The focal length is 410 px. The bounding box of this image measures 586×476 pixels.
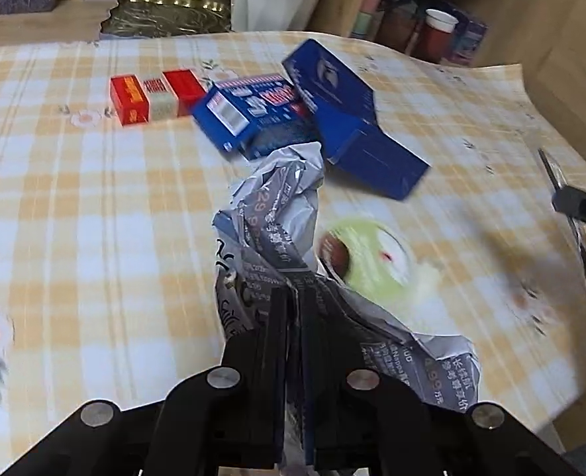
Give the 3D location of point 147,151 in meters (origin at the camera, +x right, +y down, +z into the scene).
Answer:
(-0.127, -0.073, 0.334)

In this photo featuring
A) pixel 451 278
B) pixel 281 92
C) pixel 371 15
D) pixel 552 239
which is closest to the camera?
pixel 451 278

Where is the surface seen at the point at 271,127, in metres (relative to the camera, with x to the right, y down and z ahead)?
(-0.019, -0.095, 0.344)

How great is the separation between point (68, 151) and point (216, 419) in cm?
31.5

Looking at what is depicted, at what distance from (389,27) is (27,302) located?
0.734 meters

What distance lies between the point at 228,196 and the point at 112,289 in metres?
0.125

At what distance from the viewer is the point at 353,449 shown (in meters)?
0.065

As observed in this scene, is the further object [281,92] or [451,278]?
[281,92]

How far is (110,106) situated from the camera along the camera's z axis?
14.12 inches

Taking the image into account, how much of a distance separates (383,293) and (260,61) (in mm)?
362

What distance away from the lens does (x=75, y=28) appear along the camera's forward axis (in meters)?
0.503

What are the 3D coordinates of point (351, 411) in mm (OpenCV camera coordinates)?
(11, 34, 74)

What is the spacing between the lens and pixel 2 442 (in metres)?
0.160

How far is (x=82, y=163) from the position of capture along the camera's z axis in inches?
11.96

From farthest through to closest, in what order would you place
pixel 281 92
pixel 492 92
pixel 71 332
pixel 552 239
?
1. pixel 492 92
2. pixel 552 239
3. pixel 281 92
4. pixel 71 332

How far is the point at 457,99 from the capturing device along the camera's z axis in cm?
60.5

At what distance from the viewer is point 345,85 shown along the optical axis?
1.349 feet

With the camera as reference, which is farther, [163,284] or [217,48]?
[217,48]

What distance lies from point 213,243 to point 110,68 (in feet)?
0.882

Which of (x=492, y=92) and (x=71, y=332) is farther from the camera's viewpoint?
(x=492, y=92)

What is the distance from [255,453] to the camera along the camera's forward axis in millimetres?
66

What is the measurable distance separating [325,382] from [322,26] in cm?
65.4

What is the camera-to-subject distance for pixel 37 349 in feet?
0.663
